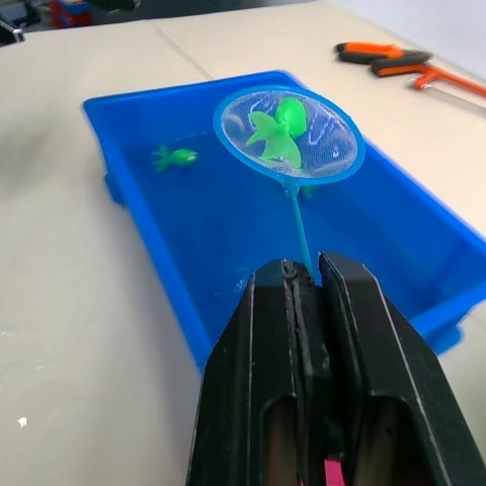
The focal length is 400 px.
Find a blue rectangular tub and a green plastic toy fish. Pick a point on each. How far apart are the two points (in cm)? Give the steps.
Blue rectangular tub: at (429, 270), depth ≈ 29.1 cm
Green plastic toy fish: at (278, 131), depth ≈ 19.4 cm
Gap across the image ≈ 13.3 cm
Depth gap = 29.1 − 19.4 = 9.7 cm
Distance = √(gap across the image² + depth gap²) = √(13.3² + 9.7²) = 16.5 cm
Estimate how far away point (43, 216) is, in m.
0.336
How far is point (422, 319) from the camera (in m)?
0.213
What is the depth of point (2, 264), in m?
0.301
